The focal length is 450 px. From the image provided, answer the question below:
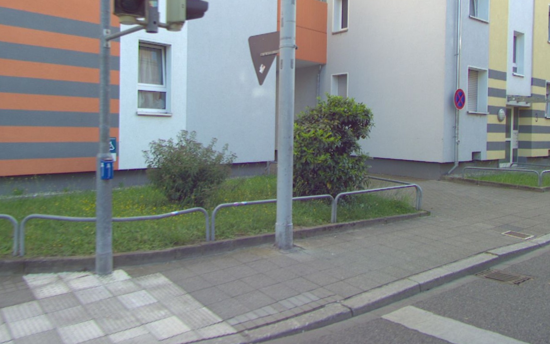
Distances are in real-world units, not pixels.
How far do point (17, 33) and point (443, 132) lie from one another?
10919 millimetres

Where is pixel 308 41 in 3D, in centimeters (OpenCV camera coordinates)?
(116, -434, 1536)

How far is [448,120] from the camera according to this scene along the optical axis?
13039 millimetres

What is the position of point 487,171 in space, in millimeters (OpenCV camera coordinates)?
(5893, -34, 13086)

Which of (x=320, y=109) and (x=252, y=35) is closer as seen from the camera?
(x=252, y=35)

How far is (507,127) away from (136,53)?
1232 centimetres

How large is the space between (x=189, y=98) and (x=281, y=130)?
510 cm

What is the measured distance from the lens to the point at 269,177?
33.6ft

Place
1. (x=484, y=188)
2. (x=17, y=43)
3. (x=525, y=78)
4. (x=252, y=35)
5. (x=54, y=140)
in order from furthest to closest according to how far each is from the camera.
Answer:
(x=525, y=78)
(x=484, y=188)
(x=54, y=140)
(x=17, y=43)
(x=252, y=35)

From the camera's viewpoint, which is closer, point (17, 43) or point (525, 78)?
point (17, 43)

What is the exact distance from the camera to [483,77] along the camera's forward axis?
14.6 m

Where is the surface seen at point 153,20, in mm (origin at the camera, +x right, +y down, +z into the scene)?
(-1043, -1240, 3680)

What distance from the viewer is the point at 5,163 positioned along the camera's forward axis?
749cm

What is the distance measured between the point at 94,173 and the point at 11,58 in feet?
8.56

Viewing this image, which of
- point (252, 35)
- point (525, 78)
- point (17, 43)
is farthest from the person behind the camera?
point (525, 78)

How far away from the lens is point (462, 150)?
1362 centimetres

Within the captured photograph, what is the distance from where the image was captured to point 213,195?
22.6 feet

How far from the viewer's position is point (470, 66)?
13.7 meters

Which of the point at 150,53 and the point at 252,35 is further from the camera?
the point at 150,53

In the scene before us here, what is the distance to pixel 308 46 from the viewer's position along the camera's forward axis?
50.5ft

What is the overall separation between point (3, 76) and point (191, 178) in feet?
12.6

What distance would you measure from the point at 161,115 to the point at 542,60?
1436 centimetres

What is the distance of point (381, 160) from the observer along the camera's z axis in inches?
587
